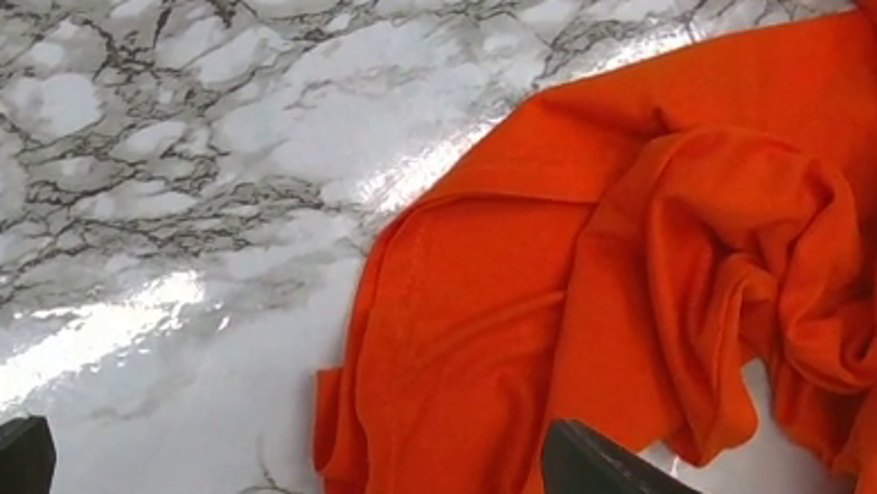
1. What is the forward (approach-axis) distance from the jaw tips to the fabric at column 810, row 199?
143 millimeters
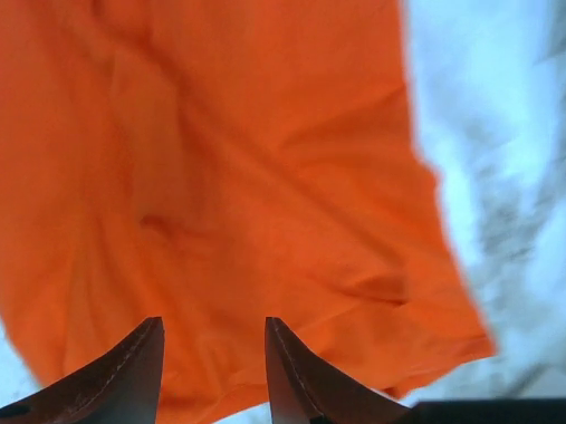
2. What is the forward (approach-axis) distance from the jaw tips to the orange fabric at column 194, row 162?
76 millimeters
